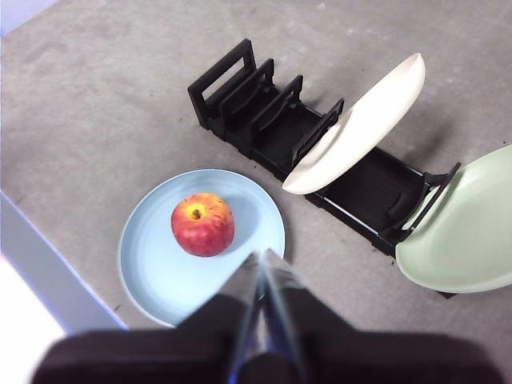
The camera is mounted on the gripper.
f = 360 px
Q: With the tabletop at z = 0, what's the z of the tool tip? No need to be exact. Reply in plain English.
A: The drop is 30 centimetres.
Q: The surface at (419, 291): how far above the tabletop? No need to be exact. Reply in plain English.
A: Its height is 0 centimetres.
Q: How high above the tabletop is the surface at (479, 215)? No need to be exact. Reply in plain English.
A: Its height is 6 centimetres.
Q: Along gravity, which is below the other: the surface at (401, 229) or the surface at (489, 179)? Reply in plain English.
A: It's the surface at (401, 229).
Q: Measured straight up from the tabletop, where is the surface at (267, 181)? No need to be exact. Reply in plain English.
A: It's 0 centimetres up.
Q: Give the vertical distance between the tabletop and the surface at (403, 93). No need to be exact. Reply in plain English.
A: Its height is 18 centimetres.
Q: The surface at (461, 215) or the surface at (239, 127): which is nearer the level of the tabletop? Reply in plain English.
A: The surface at (239, 127) is lower.
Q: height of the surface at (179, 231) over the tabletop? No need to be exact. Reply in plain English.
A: Its height is 7 centimetres.
